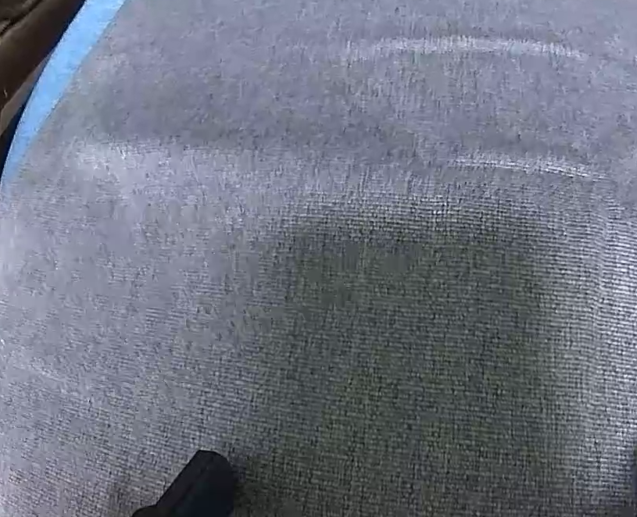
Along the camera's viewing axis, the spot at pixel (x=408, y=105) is 16.4 cm out.
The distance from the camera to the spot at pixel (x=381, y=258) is 13.6 cm.
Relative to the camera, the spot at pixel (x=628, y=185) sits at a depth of 13.1 cm.
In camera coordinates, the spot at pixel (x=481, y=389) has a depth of 11.2 cm.
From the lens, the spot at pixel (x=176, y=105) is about 19.1 cm away.
